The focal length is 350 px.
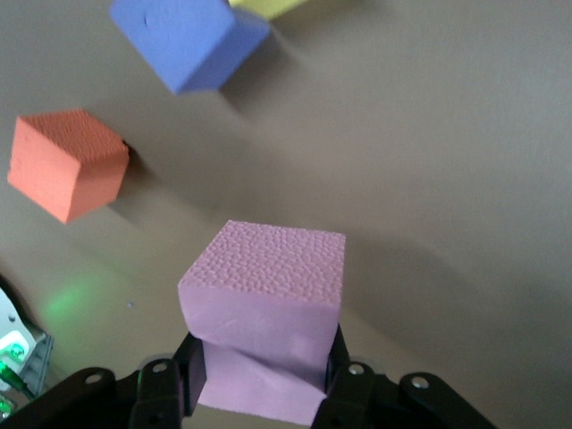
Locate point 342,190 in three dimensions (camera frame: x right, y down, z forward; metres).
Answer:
(0.041, -0.021, 0.267)

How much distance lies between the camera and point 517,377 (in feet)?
0.941

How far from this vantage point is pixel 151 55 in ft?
0.676

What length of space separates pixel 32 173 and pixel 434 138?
0.305m

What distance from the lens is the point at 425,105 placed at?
0.228 meters

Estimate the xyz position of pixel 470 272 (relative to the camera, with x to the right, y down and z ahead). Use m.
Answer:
(0.139, 0.041, 0.263)

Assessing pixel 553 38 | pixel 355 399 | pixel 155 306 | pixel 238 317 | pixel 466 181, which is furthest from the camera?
pixel 155 306

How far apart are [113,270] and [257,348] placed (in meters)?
0.303

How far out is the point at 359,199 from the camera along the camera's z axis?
266 millimetres

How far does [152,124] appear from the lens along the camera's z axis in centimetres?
29.1

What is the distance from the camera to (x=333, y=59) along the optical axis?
0.762 feet

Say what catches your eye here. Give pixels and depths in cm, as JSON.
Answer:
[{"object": "pale purple foam cube", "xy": [265, 315], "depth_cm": 12.3}]

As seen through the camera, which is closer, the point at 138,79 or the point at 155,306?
the point at 138,79

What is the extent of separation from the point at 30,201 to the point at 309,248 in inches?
14.14

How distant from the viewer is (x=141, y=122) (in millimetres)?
293

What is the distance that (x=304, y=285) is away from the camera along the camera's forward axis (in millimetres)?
126

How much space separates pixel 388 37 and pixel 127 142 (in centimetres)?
22.9

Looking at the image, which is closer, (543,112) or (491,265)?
(543,112)
